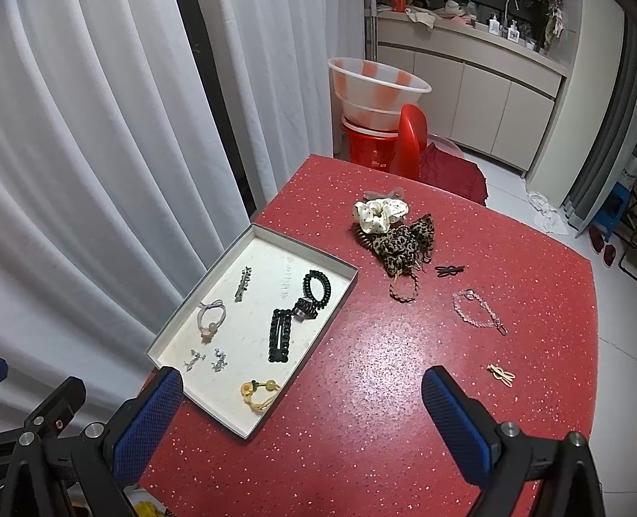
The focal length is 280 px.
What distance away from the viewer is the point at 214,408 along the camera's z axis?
33.2 cm

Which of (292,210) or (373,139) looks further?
(373,139)

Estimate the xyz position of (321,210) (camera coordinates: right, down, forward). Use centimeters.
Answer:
(0.7, -9.2, 54.8)

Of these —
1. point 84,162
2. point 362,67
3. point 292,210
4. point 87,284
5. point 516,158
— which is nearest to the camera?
point 84,162

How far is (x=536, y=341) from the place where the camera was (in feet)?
1.186

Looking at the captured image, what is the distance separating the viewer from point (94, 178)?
1.067 feet

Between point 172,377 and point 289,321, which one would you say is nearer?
point 172,377

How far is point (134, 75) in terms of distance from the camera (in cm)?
31.6

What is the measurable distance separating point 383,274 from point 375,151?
99.4 centimetres

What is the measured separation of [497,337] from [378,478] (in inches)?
10.90

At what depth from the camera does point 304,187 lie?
0.594m

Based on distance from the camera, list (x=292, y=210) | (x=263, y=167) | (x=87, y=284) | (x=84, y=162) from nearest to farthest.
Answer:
(x=84, y=162) → (x=87, y=284) → (x=292, y=210) → (x=263, y=167)

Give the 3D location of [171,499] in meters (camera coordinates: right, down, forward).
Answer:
(-0.201, 0.330, 0.246)

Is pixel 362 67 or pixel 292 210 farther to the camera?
pixel 362 67

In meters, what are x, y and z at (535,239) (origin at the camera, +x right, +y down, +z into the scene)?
(0.476, -0.056, 0.490)

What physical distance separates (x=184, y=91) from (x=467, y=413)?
596mm

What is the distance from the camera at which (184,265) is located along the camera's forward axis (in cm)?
59.6

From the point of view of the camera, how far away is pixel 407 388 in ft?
1.126

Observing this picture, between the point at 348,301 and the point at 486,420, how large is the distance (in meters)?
0.359

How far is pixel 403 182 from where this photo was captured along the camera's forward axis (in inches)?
23.41

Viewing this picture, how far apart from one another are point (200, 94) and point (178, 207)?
9.63 inches

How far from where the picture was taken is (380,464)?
0.284 m

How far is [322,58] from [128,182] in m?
0.836
